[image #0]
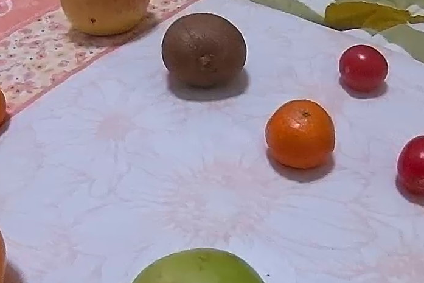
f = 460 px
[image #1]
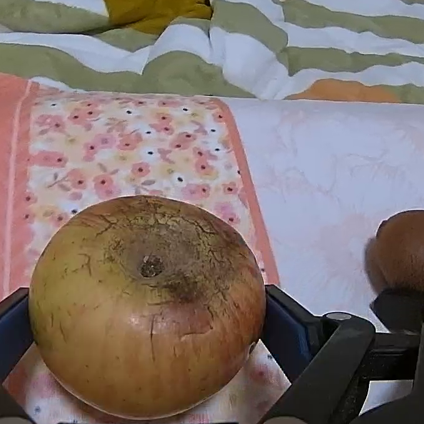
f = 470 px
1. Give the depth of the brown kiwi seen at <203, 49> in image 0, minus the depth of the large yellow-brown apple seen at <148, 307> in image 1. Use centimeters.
14.5 cm.
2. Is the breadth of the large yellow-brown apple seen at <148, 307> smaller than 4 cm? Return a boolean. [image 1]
False
